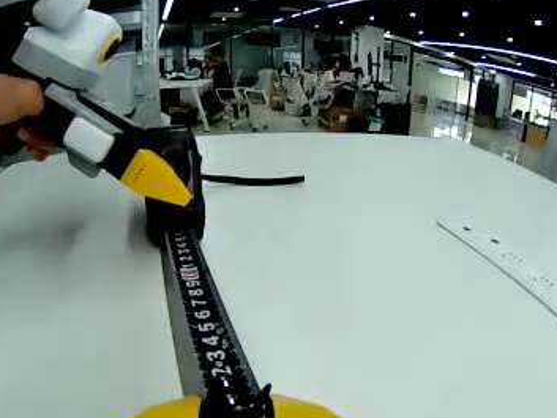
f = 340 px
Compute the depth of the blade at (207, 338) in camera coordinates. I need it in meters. Depth: 0.135m.
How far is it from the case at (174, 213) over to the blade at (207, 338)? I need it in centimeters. 12.2cm
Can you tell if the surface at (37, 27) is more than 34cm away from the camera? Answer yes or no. No
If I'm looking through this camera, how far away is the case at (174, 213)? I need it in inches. Close to 9.3in.
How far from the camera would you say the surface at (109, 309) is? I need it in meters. That's 0.179m.
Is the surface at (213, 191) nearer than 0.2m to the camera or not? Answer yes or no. No
